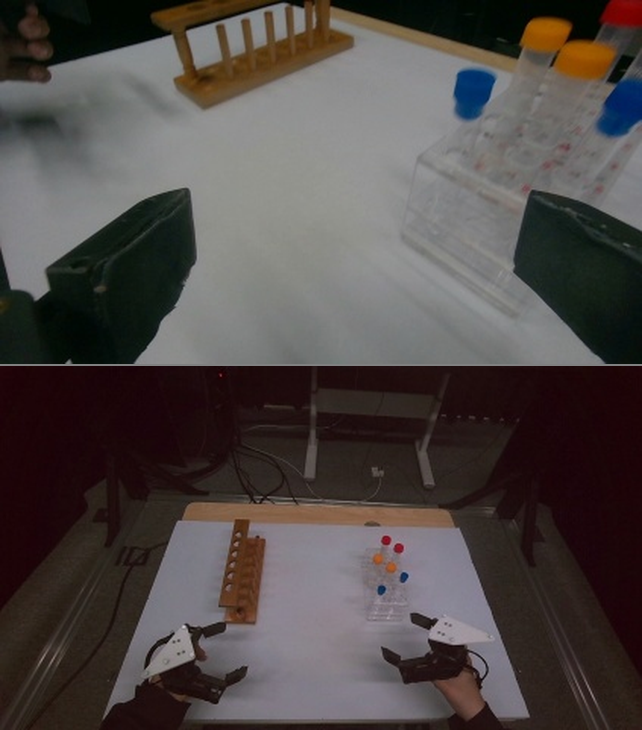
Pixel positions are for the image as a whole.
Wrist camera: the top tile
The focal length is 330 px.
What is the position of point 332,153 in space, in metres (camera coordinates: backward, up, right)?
(-0.294, 0.025, 0.011)

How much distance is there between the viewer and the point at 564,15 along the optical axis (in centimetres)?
177.8

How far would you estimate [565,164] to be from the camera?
0.564 feet

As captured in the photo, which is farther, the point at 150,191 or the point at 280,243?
the point at 150,191

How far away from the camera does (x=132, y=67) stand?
0.44 m

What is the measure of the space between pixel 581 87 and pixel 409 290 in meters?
0.14

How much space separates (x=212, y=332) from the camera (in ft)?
0.59

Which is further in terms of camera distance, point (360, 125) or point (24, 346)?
point (360, 125)

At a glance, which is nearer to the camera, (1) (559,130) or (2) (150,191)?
(1) (559,130)

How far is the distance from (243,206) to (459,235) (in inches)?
5.98

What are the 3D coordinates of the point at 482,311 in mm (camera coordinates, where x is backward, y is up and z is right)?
(-186, -74, 92)

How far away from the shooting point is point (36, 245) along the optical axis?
8.97 inches

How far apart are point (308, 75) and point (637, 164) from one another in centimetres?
33.3

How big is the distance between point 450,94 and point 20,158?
0.43m

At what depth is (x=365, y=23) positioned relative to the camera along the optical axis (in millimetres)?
600

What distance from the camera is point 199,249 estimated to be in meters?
0.22

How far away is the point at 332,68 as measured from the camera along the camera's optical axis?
0.42 metres

